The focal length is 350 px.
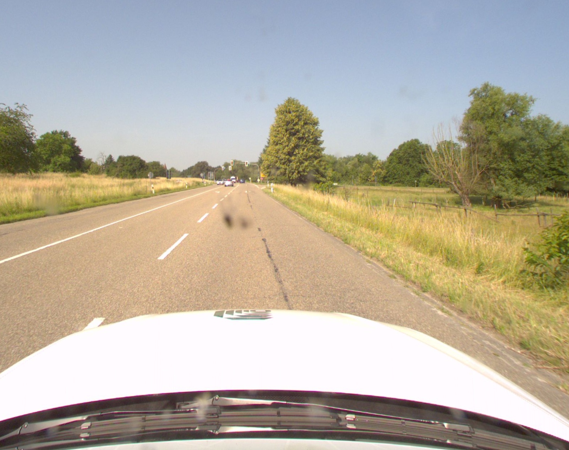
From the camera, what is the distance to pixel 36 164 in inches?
1961

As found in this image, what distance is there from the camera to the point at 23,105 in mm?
44702

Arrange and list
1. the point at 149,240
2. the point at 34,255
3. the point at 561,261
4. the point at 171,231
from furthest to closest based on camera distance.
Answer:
the point at 171,231 > the point at 149,240 > the point at 34,255 > the point at 561,261

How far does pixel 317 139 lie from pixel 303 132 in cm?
391

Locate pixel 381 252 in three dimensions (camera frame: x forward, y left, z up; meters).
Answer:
(7.55, -1.88, -0.50)

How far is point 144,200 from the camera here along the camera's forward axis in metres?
25.6

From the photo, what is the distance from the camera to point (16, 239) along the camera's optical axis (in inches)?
326

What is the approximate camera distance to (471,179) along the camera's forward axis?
48054 millimetres

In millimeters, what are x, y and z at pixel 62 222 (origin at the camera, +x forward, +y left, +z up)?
(11946, 8178, 64)

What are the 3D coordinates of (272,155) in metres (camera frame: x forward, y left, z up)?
(51.45, 2.12, 10.24)

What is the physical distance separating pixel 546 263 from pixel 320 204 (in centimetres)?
1389

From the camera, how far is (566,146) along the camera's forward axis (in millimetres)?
48459

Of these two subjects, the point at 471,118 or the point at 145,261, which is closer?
the point at 145,261

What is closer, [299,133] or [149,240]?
[149,240]

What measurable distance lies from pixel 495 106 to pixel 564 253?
52.0 metres

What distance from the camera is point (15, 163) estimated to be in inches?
1786

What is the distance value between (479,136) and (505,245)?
50145mm

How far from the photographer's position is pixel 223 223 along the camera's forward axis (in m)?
11.8

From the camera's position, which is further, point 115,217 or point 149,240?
point 115,217

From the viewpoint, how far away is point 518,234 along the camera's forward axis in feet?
22.1

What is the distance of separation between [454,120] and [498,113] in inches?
203

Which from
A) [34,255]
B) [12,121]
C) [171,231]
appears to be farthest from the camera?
[12,121]

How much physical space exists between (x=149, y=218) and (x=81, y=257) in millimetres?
7041
